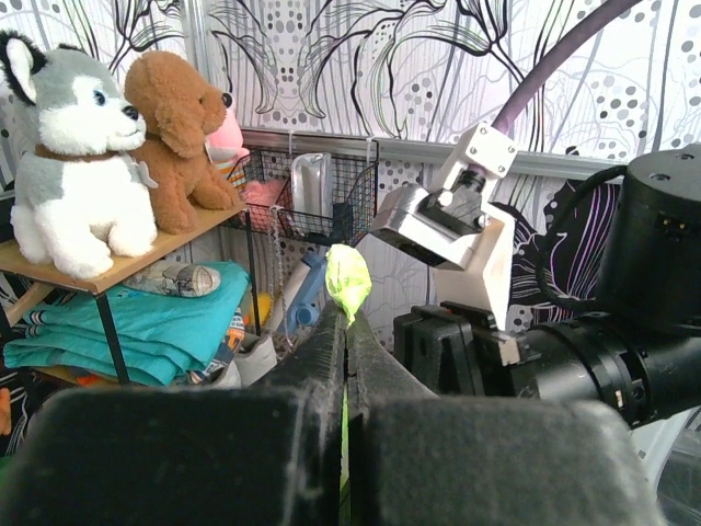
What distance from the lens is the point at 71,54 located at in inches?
16.91

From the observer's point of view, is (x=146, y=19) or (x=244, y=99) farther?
(x=244, y=99)

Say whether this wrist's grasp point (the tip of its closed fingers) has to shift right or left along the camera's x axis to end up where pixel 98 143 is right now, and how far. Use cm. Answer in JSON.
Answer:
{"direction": "left", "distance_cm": 26.4}

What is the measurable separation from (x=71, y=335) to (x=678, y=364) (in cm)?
62.3

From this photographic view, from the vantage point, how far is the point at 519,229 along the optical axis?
0.727 m

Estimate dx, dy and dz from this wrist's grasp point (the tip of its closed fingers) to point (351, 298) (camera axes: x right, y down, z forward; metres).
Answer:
(0.002, -0.006, -0.013)

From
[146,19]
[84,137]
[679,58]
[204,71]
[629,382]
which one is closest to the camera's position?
[629,382]

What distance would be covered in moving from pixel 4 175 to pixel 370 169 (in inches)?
21.07

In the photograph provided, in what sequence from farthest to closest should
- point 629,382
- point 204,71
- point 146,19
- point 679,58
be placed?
point 204,71 > point 146,19 > point 679,58 > point 629,382

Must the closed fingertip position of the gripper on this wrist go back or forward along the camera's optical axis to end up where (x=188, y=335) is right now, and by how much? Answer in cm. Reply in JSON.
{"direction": "forward", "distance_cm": 40.3}

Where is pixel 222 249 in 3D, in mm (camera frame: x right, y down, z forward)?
(-284, -47, 950)

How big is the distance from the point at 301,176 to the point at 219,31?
351 mm

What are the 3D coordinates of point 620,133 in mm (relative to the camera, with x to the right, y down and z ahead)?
(388, -197, 605)

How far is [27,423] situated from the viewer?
0.637m

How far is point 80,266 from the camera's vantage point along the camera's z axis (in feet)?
1.489

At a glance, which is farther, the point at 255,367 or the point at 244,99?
the point at 244,99

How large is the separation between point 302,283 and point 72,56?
54.4 cm

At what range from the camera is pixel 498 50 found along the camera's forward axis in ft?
2.041

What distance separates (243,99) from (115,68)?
0.229 meters

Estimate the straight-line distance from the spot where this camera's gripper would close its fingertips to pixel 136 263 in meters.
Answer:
0.432

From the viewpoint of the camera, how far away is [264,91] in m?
0.802

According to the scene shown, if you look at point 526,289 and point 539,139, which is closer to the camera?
point 539,139

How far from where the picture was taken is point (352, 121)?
0.760 m

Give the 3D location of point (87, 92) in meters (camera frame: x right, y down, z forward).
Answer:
(-0.266, -0.179, 0.425)

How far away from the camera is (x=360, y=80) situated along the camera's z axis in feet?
2.369

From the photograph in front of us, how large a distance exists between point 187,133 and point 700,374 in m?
0.547

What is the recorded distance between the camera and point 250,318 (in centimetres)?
78.6
